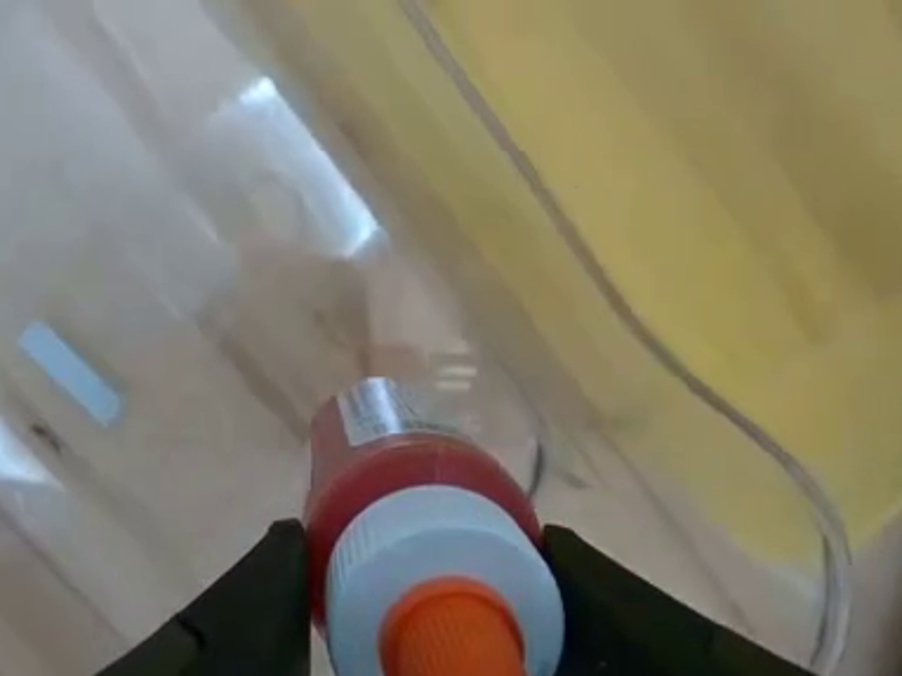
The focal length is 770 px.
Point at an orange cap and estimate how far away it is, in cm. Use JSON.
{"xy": [451, 634], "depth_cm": 7.6}
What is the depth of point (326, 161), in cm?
20.5
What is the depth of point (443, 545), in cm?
8.3
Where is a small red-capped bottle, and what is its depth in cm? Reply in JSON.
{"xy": [434, 590], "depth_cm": 8.1}
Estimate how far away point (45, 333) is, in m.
0.209
